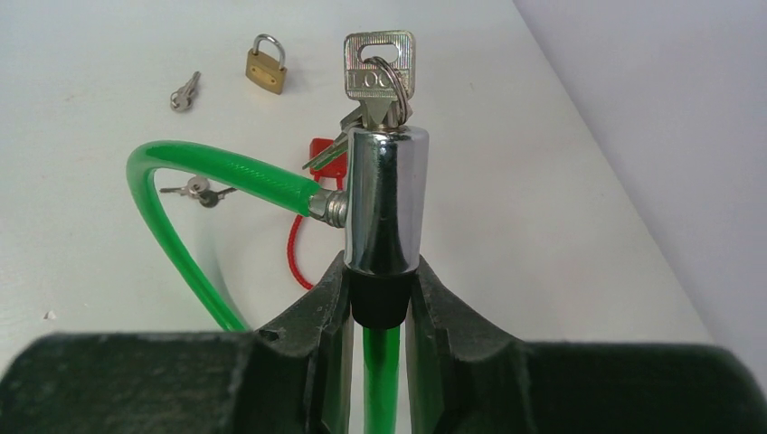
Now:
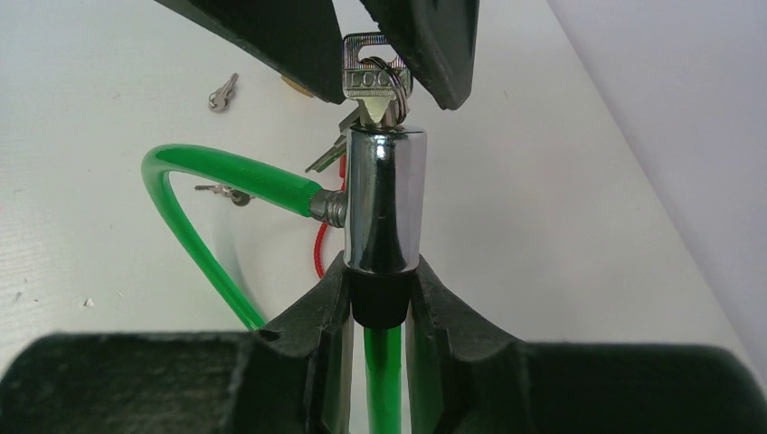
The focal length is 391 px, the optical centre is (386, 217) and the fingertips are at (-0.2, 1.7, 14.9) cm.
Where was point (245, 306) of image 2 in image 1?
[224, 310]
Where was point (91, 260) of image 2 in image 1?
[51, 271]
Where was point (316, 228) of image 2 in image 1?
[288, 228]
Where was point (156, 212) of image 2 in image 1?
[136, 212]
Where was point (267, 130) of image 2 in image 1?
[232, 129]
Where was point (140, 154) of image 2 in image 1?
[99, 157]
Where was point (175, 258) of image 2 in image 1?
[144, 264]
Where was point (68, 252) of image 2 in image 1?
[24, 263]
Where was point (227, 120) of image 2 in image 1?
[190, 120]
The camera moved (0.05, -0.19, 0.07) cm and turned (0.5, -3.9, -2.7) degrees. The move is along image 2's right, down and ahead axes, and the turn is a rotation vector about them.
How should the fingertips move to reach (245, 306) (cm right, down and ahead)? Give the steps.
Same point in image 1: (224, 310)
Lens distortion: small
With the camera's turn undone = (224, 310) rotated by (-0.5, 3.9, 2.7) degrees = (250, 304)
Shift in x = 250 - 245 = 5 px, too small to triangulate
Depth ≈ 28.0 cm
Right of the camera ≈ -10.2 cm
Down from the camera ≈ 6.5 cm
Offset = (right, down, depth) - fingertips = (-10.2, 6.5, 28.0) - (-0.2, 1.7, 14.9) = (-10.0, 4.8, 13.1) cm
If I closed now, would that point be between the fingertips? no
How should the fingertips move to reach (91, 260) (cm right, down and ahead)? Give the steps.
Same point in image 1: (51, 271)
Lens distortion: small
With the camera's turn undone = (51, 271) rotated by (-0.5, 3.9, 2.7) degrees = (92, 257)
Shift in y = 257 - 260 = -3 px, too small to triangulate
Depth ≈ 27.1 cm
Right of the camera ≈ -20.7 cm
Down from the camera ≈ 3.1 cm
Offset = (right, down, depth) - fingertips = (-20.7, 3.1, 27.1) - (-0.2, 1.7, 14.9) = (-20.5, 1.4, 12.2) cm
If I closed now, would that point be between the fingertips? no
